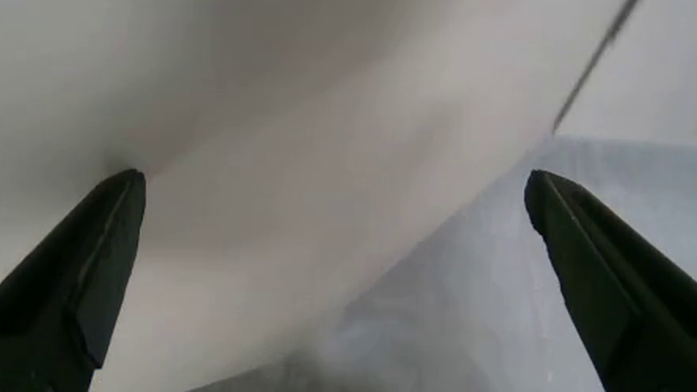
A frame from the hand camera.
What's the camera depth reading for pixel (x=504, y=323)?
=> It's about 62.9 cm away.
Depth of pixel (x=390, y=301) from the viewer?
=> About 65.9 cm.
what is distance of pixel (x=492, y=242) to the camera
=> That's 64.3 cm.
